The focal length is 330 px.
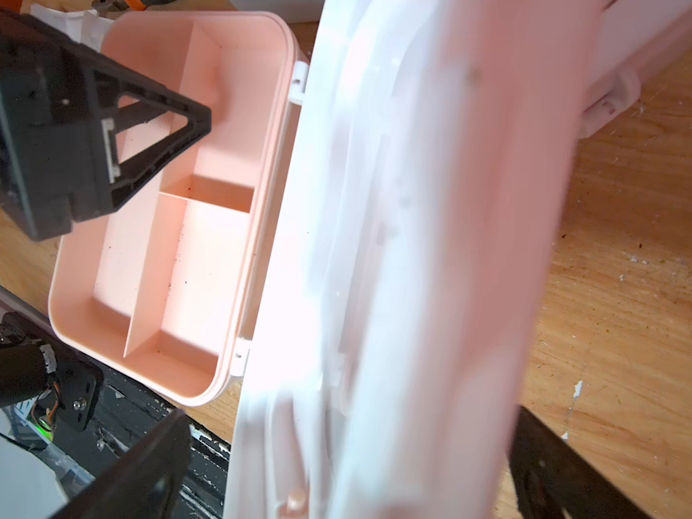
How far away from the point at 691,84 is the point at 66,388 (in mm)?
671

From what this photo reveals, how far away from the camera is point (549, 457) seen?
0.078m

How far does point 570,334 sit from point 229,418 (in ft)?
1.046

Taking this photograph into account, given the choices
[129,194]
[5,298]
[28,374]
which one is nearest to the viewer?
[129,194]

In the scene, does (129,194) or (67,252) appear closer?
(129,194)

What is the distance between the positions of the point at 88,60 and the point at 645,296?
35.5cm

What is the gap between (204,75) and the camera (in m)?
0.237

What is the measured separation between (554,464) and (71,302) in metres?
0.331

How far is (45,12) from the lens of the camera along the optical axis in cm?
43.9

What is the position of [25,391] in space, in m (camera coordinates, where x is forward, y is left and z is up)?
(0.395, 0.376, -0.143)

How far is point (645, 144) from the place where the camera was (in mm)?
227

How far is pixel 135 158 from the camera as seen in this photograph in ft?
0.631

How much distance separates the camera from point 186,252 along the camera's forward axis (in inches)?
10.23

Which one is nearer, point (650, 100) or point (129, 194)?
point (129, 194)

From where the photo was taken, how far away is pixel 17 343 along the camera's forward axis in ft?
1.403

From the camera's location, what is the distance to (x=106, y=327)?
0.267 m

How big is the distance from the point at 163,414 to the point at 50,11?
20.88 inches

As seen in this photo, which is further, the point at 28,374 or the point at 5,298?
the point at 5,298

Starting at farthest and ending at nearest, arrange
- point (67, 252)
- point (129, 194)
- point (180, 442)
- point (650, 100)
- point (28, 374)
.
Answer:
point (28, 374) > point (67, 252) > point (650, 100) > point (129, 194) > point (180, 442)

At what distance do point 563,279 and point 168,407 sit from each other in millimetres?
405

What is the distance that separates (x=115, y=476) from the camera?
2.87 inches

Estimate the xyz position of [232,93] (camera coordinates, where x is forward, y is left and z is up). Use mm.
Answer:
(239, 85, 116)

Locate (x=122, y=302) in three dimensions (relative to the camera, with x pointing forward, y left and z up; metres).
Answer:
(0.265, 0.179, -0.031)
